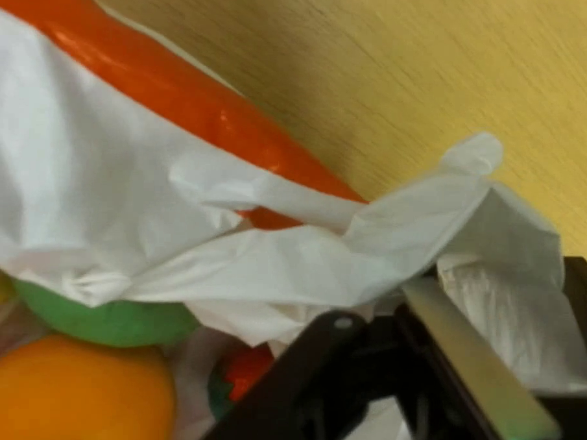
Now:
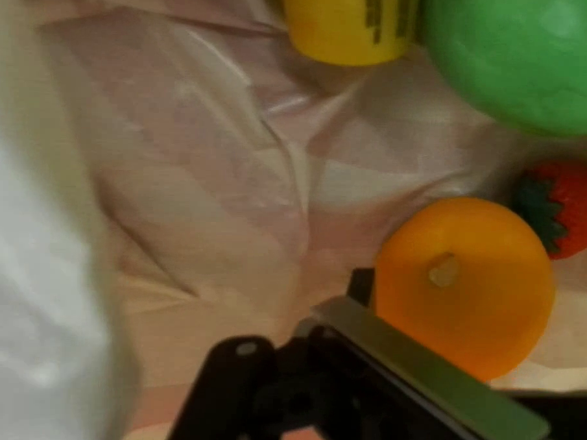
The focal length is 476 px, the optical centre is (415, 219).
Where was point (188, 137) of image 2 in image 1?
out of view
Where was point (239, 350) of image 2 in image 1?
on the gripper
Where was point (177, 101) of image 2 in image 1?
out of view
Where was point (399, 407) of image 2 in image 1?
on the gripper
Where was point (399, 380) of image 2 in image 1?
on the gripper
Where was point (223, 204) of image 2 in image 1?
out of view
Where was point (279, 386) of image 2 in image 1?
on the gripper
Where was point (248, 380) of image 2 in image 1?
on the gripper
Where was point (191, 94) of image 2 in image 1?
out of view
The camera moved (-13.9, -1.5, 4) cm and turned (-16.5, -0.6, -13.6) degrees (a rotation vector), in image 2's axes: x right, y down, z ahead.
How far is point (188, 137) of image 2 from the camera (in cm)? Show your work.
Same point in image 1: out of view, so can't triangulate
Depth ≈ 15.8 cm
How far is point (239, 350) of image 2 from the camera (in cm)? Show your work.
Same point in image 1: it moves with the camera, so can't triangulate
Depth ≈ 10.0 cm
